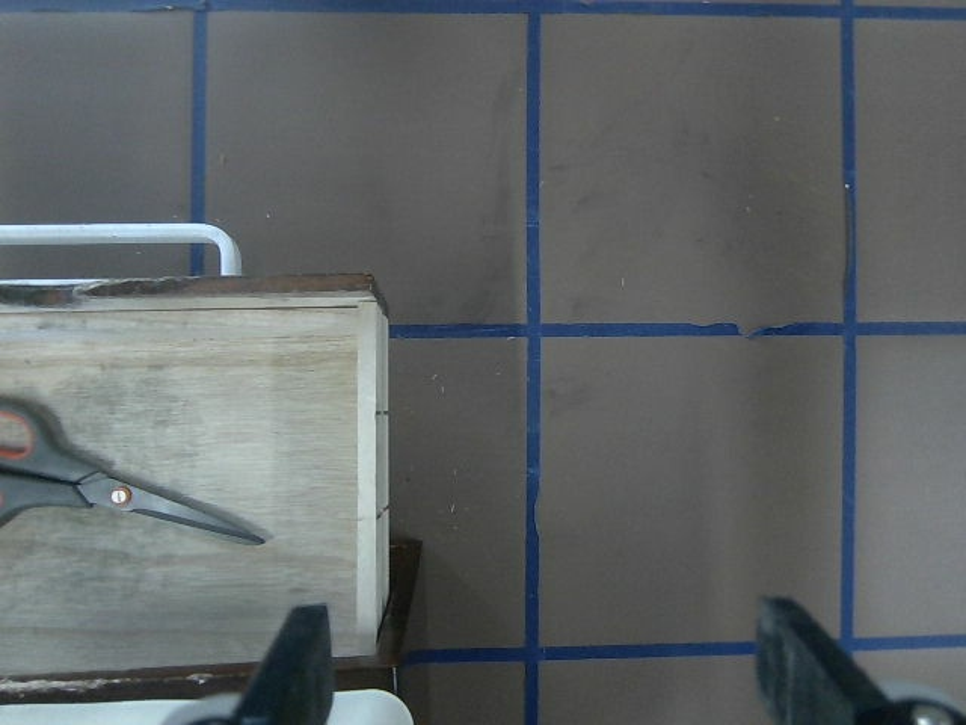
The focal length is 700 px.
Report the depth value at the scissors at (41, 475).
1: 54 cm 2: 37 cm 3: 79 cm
2: 37 cm
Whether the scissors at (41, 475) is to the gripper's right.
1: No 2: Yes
1: No
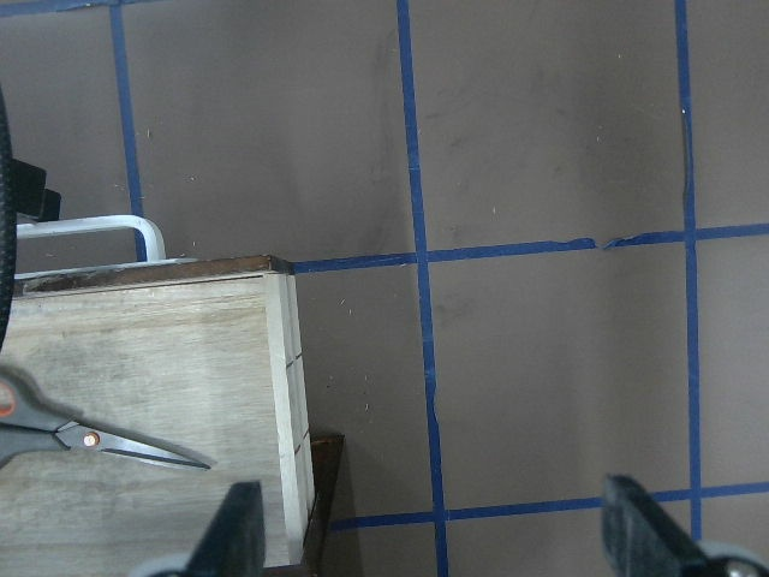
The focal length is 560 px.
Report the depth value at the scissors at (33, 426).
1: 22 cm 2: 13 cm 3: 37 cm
3: 37 cm
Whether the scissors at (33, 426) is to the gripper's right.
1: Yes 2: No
2: No
